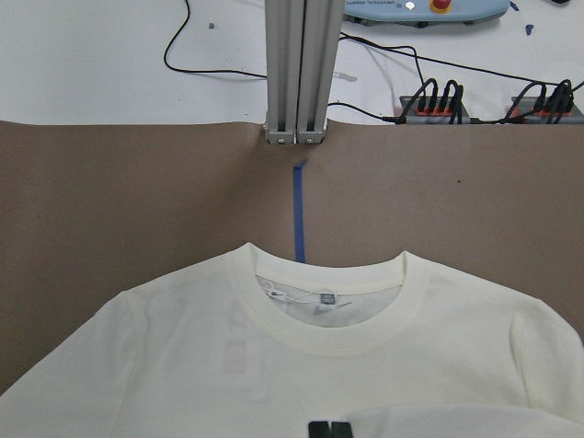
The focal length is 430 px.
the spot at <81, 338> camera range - 0.406 meters
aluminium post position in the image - <294, 71>
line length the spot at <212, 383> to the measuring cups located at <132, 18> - No measuring cups in view
